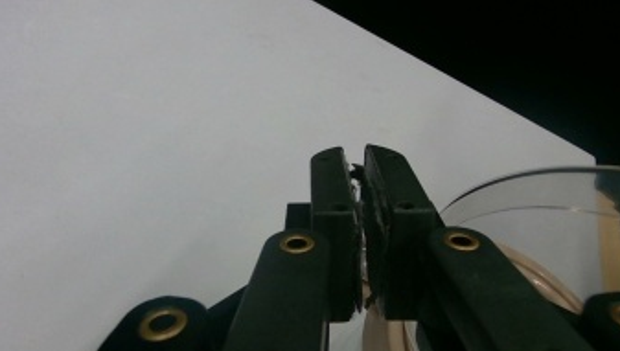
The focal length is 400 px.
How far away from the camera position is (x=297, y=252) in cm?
7.4

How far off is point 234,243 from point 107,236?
6.0cm

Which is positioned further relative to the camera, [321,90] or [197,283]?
[321,90]

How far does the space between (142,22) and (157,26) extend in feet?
0.037

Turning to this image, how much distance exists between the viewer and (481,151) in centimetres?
35.3

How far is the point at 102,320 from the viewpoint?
6.56 inches

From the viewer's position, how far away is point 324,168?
0.107 meters

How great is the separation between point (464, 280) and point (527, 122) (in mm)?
426

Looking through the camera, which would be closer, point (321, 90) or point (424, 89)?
point (321, 90)

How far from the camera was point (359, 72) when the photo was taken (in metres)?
0.382

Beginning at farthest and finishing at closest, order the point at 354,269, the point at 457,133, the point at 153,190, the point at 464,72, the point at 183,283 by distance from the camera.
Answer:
the point at 464,72 → the point at 457,133 → the point at 153,190 → the point at 183,283 → the point at 354,269

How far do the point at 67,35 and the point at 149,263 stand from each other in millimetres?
191

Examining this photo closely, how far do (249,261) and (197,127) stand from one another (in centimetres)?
10.3

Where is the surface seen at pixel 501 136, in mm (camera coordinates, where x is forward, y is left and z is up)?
(384, -187, 38)

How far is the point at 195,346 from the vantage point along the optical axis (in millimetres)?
56

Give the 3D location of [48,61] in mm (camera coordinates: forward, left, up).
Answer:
(262, 166, 73)

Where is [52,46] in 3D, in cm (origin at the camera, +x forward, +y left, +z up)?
(27.2, 17.0, 8.5)

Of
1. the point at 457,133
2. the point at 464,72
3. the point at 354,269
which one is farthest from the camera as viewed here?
the point at 464,72

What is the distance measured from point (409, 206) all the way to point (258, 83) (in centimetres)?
25.3

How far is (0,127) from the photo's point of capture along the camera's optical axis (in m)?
0.216

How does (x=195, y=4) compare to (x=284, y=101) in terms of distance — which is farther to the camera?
(x=195, y=4)

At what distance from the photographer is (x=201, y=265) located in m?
0.197

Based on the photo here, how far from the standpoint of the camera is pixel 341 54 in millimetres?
394
